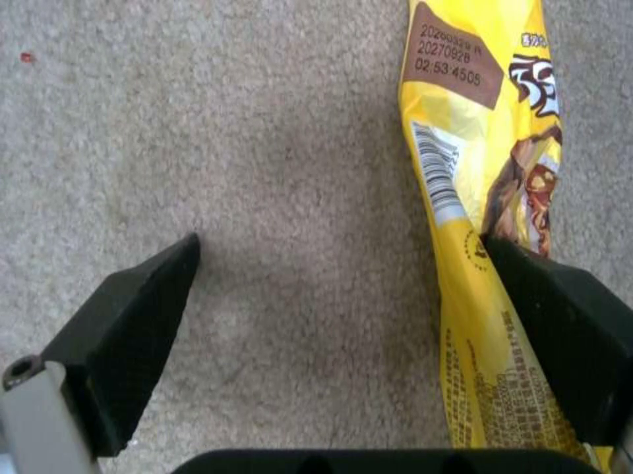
Need depth of the point at (381, 182) from the camera. Answer in mm. Use a full sentence. Answer: The camera is separated from the point at (381, 182) by 146 mm.
Which is farther out, the point at (80, 359) or the point at (193, 64)? Use a full sentence. Answer: Measured from the camera, the farther of the point at (80, 359) and the point at (193, 64) is the point at (193, 64).
Depth reading at the yellow wrapper at (475, 131), in mm? Use a full sentence. Answer: The image puts the yellow wrapper at (475, 131) at a depth of 129 mm.
Estimate the distance that separates the point at (401, 177) and the point at (193, 64). Answer in mm. Use a full sentence. Answer: The Euclidean distance from the point at (401, 177) to the point at (193, 64) measures 99 mm.
I need to know which of the point at (401, 177) and the point at (595, 347) is farther from the camera. Use a full sentence. Answer: Between the point at (595, 347) and the point at (401, 177), the one that lies farther from the camera is the point at (401, 177).
Which is further into the scene, the point at (169, 51) or the point at (579, 372)? Use a full sentence. Answer: In this photo, of the point at (169, 51) and the point at (579, 372), the more distant one is the point at (169, 51).
